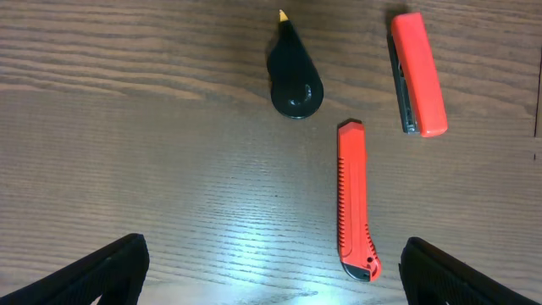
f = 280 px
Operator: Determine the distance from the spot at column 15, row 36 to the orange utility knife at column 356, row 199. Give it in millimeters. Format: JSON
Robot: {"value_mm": 359}
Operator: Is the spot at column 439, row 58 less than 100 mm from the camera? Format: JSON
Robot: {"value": false}
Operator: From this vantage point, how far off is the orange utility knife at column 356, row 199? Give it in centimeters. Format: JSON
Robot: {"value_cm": 25.3}
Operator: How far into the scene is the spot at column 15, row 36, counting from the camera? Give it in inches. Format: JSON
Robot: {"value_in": 10.3}
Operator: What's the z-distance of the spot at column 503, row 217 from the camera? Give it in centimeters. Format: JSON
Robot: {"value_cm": 26.3}
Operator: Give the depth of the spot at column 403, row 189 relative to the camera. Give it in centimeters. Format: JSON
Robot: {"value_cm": 26.4}
